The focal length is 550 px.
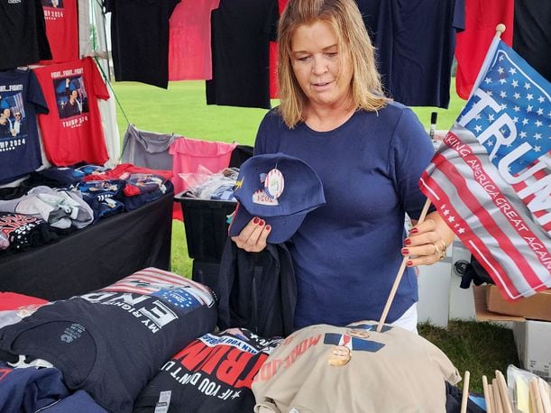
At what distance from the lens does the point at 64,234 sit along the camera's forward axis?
352 centimetres

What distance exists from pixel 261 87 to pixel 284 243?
319 centimetres

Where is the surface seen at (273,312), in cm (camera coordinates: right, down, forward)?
(0, 31, 159)

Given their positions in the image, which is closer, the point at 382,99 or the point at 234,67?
the point at 382,99

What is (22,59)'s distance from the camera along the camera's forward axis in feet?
13.5

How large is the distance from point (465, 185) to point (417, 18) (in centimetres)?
304

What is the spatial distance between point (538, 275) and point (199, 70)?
411cm

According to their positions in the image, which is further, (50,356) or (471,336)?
(471,336)

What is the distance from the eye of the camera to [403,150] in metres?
1.43

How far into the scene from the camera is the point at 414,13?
3.95m

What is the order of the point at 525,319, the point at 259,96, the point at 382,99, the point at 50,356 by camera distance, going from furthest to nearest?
the point at 259,96, the point at 525,319, the point at 382,99, the point at 50,356

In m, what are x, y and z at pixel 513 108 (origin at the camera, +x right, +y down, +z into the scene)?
(0.55, -0.23, 1.24)

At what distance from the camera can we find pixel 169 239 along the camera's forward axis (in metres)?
4.63

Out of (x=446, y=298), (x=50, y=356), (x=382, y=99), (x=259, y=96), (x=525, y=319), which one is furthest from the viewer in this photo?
(x=259, y=96)

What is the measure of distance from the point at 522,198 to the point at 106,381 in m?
1.02

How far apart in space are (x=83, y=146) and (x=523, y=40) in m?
3.72

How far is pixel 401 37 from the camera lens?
4028 millimetres

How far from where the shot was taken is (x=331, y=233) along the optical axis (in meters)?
1.50

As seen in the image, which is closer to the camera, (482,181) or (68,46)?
(482,181)

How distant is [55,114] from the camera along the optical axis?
4607 millimetres

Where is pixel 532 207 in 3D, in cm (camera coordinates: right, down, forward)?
(57, 0, 119)

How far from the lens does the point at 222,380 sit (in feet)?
4.40

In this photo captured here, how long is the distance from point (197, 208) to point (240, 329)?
8.45 ft
